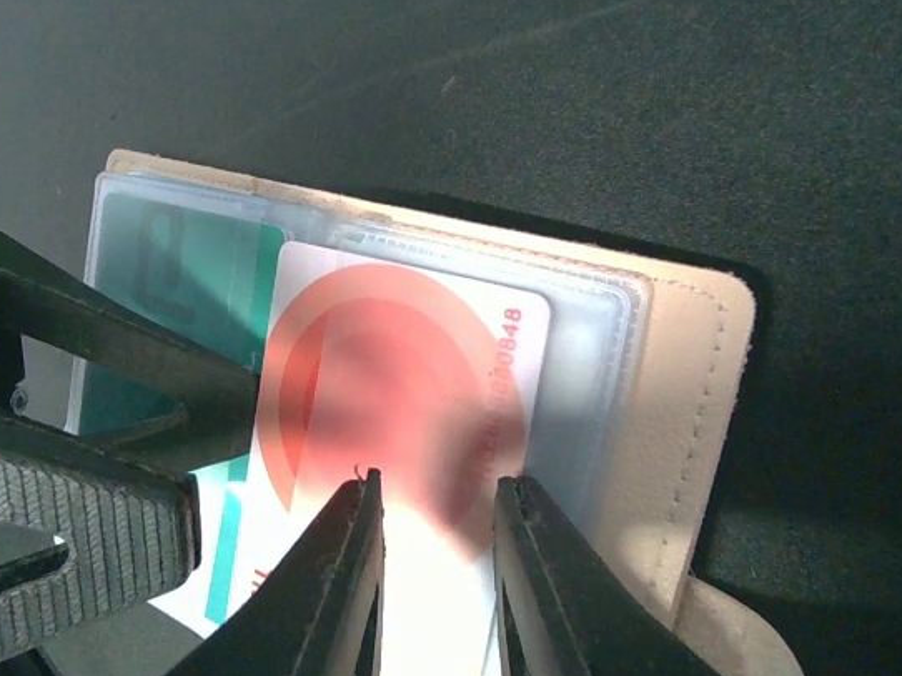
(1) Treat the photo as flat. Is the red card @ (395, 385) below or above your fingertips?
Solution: In the photo, the red card @ (395, 385) is above the fingertips.
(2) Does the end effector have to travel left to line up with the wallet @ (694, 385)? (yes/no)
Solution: No.
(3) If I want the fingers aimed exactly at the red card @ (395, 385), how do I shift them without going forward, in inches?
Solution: Correction is 0.3 in left and 0.4 in up.
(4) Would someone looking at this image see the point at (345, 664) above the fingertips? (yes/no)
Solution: No.
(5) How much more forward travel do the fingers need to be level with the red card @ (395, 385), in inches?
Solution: 0.7 in.
